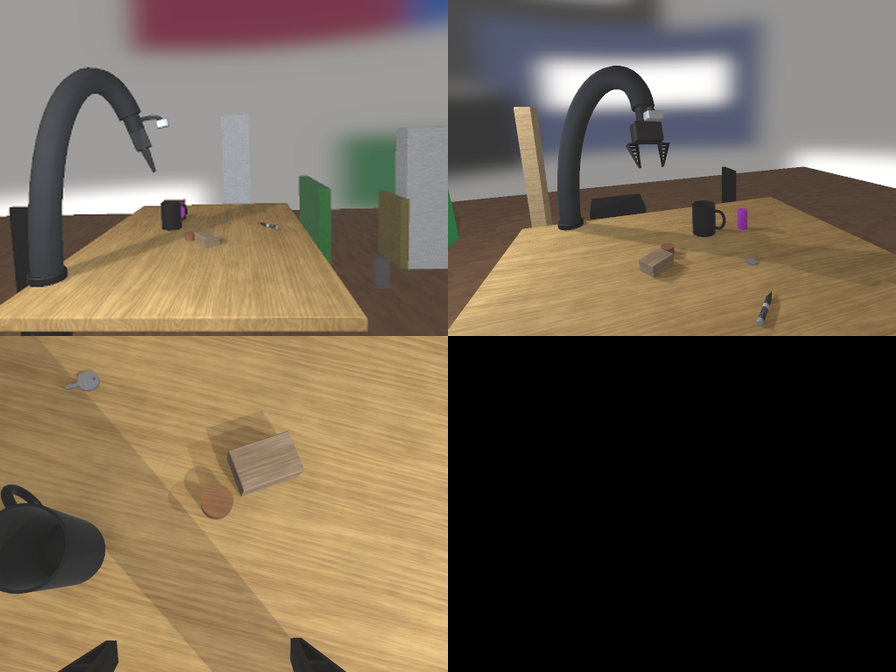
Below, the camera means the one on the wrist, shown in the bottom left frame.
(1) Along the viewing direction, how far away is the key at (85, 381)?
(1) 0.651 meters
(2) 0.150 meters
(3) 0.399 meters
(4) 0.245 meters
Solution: (3)
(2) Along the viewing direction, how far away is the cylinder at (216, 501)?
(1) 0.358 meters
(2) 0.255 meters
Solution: (1)
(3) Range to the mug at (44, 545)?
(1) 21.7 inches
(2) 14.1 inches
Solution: (2)
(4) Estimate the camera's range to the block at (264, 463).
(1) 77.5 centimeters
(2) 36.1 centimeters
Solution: (2)
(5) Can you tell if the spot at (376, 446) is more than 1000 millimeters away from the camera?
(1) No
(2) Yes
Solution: (1)
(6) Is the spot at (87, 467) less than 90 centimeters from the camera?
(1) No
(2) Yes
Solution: (2)
